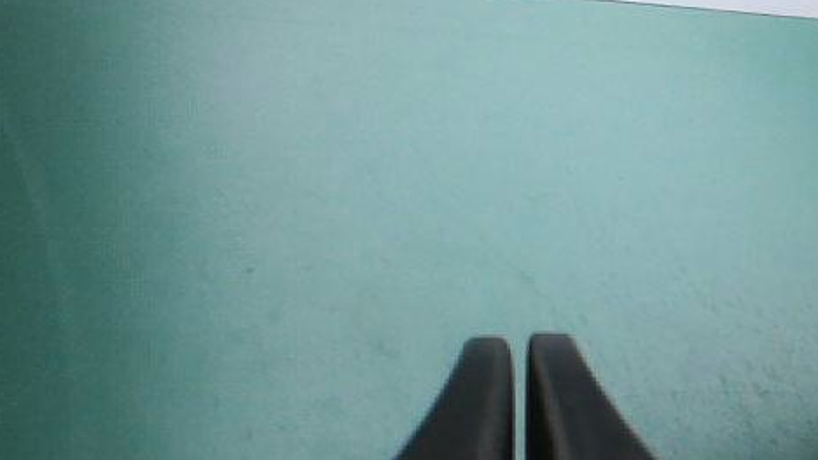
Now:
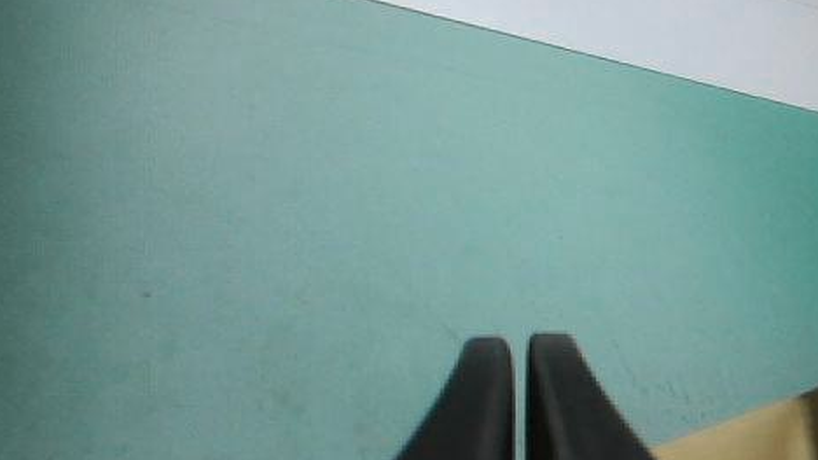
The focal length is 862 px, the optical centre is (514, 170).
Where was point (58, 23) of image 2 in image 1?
[144, 45]
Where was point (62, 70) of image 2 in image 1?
[152, 85]
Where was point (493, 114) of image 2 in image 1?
[547, 72]
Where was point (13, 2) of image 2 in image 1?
[103, 32]
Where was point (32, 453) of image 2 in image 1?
[170, 410]
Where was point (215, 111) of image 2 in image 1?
[289, 103]
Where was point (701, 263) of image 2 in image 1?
[768, 187]
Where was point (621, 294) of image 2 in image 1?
[688, 225]
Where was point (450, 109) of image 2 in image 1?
[504, 73]
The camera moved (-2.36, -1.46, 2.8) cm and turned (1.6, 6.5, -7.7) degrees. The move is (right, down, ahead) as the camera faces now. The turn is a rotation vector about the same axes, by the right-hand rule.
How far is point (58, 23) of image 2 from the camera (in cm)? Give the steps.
In image 1: (144, 45)
Lens distortion: small
Without the rotation = (144, 45) rotated by (-1.6, -6.5, 7.7) degrees = (44, 5)
Shift in y = 5 - 23 = -18 px
Pixels from centre = 5 - 170 = -165 px
Depth = (focal length * move down - pixels from centre * move ahead) / shift = (862 * (-1.46) - (-165) * 2.8) / (-18) = (-1258.52 - (-462)) / (-18) = -796.52 / (-18) = 44.3 cm
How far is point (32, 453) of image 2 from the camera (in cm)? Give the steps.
In image 1: (170, 410)
Lens distortion: small
Without the rotation = (170, 410) rotated by (-1.6, -6.5, 7.7) degrees = (14, 392)
Shift in y = 392 - 453 = -61 px
Pixels from centre = 392 - 170 = 222 px
Depth = (focal length * move down - pixels from centre * move ahead) / shift = (862 * (-1.46) - 222 * 2.8) / (-61) = (-1258.52 - 621.6) / (-61) = -1880.12 / (-61) = 30.8 cm
